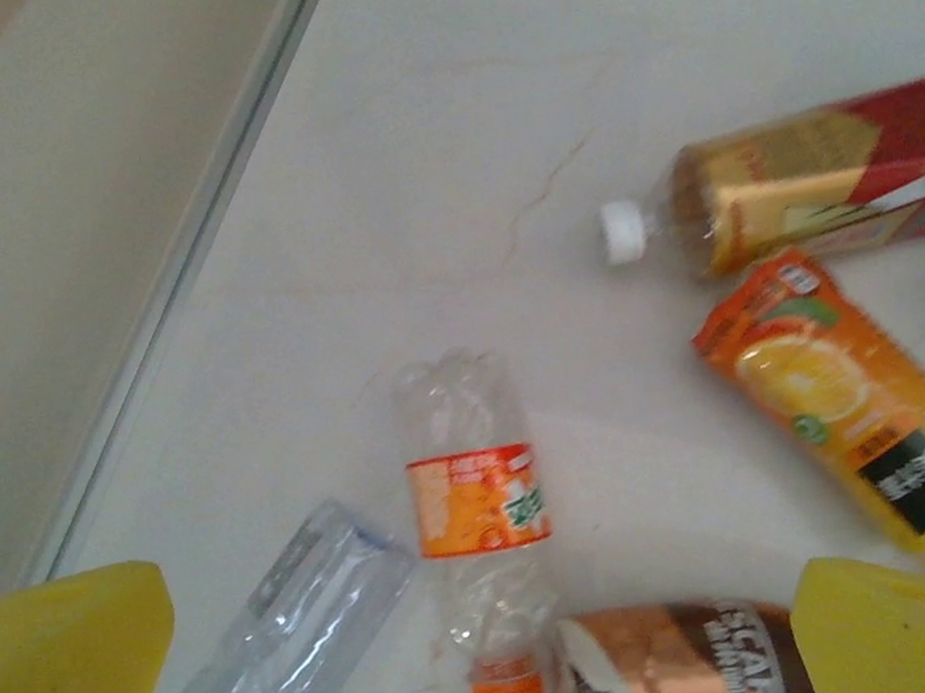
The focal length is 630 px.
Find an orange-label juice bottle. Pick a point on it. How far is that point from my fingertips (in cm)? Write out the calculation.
Where the fingertips would meet: pixel (481, 592), depth ≈ 9.4 cm
Orange-label juice bottle: pixel (786, 339), depth ≈ 25.5 cm
Ahead = object depth - fingertip depth = 25.5 - 9.4 = 16.1 cm
Right of the fingertips ≈ 12.7 cm
Down from the fingertips ≈ -4.3 cm
Straight-line distance = √(ahead² + right² + down²) = √(16.1² + 12.7² + (-4.3)²) = 21.0 cm
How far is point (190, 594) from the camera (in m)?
0.315
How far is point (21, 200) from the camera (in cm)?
32.1
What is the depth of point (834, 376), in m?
0.248
